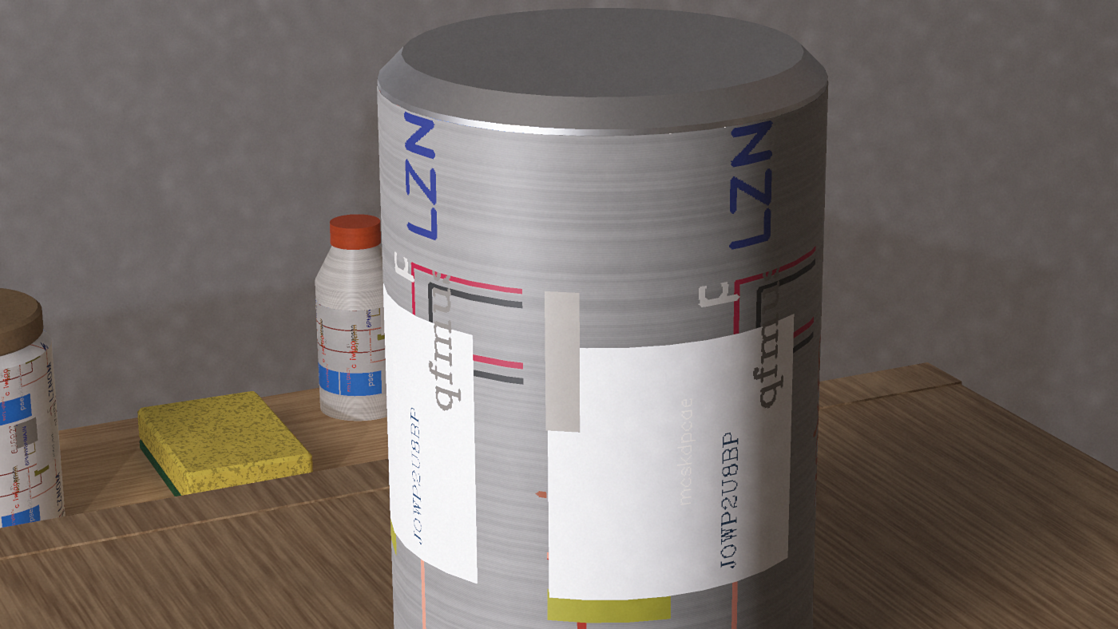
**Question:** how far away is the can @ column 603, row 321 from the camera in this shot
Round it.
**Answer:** The can @ column 603, row 321 sits about 0.4 m away.

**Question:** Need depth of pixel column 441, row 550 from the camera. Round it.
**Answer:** Depth: 0.4 m.

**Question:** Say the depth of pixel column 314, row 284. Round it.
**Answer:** I'd estimate 2.8 m.

